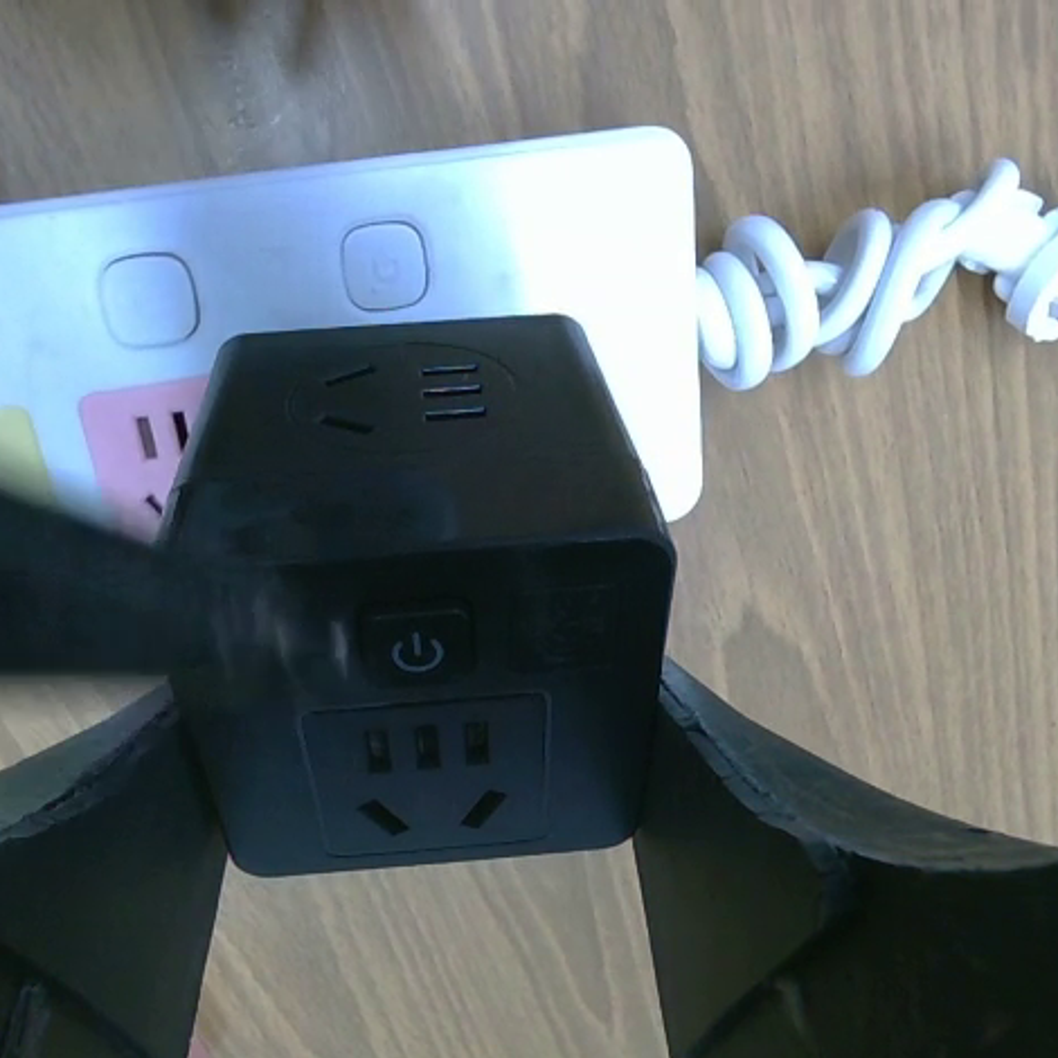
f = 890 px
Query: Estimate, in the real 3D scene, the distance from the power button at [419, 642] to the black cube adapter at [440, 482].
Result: 19 millimetres
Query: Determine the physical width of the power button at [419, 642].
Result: 13 millimetres
